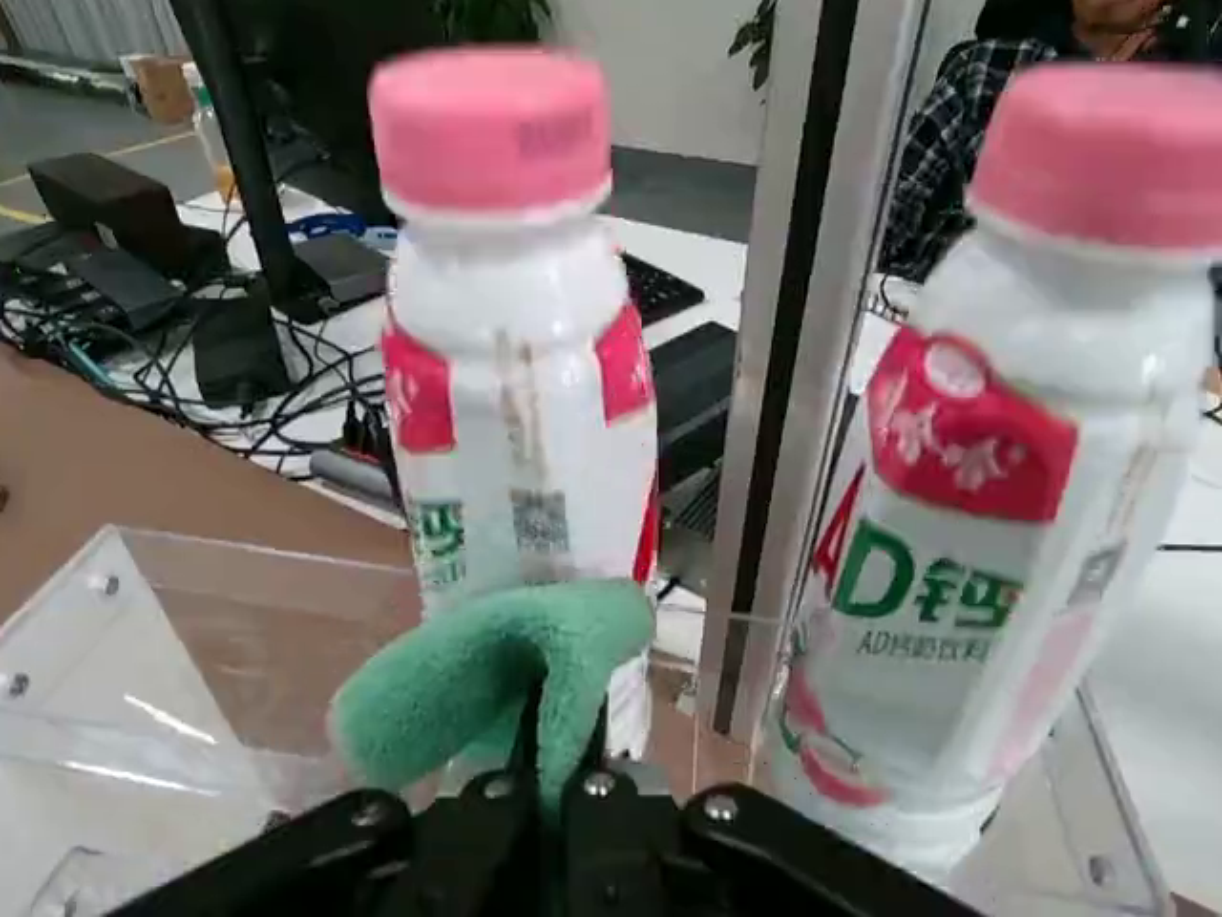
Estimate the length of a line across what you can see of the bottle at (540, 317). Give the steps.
True size ~ 4.7 cm
Edge pixels: (383, 340), (630, 304)
Size in the image = sqrt((630 - 383)**2 + (340 - 304)**2) = 250 px
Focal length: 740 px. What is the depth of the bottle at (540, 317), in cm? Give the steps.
Distance = focal length * true size / size in the image = 740 * 4.7 / 250 = 13.9 cm
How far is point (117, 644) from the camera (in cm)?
27.9
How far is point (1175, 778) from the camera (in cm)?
43.1
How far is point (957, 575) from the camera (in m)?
0.139
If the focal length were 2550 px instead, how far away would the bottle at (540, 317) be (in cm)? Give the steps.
Distance = focal length * true size / size in the image = 2550 * 4.7 / 250 = 47.9 cm
